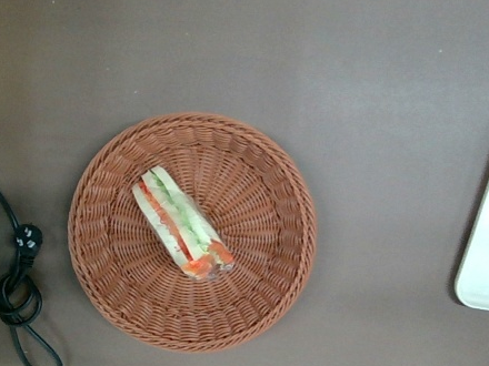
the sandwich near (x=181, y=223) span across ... 2.0 inches
